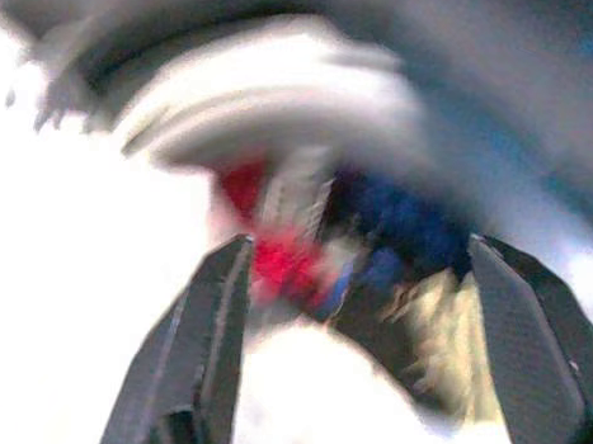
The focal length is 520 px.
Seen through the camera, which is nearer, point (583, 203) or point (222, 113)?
point (583, 203)

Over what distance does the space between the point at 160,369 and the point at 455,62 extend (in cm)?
28.1

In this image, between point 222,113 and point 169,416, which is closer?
point 169,416

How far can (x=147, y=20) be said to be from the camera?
31.1 centimetres

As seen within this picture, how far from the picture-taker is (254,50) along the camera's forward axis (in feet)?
1.27

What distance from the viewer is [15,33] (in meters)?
0.25

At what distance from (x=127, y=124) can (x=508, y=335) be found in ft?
1.04

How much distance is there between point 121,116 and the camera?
1.155 feet

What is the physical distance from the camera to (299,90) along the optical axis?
39.6 centimetres

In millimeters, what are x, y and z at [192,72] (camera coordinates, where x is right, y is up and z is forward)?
(-76, 109, 372)

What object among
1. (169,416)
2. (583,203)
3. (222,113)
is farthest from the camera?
(222,113)

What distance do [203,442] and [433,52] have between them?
0.29 meters

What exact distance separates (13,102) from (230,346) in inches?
7.92

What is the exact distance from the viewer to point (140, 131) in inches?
14.38

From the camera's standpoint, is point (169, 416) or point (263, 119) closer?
point (169, 416)

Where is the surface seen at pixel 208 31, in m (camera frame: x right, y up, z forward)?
(-0.061, 0.133, 0.352)

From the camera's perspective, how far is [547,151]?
28.0 centimetres

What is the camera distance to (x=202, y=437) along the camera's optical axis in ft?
0.24

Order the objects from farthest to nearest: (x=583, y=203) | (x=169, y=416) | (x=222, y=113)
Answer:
1. (x=222, y=113)
2. (x=583, y=203)
3. (x=169, y=416)

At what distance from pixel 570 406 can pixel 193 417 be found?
0.168ft

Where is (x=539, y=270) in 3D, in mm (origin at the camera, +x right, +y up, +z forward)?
(43, -9, 90)

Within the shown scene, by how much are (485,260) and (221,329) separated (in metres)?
0.05

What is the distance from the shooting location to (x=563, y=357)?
2.90 inches
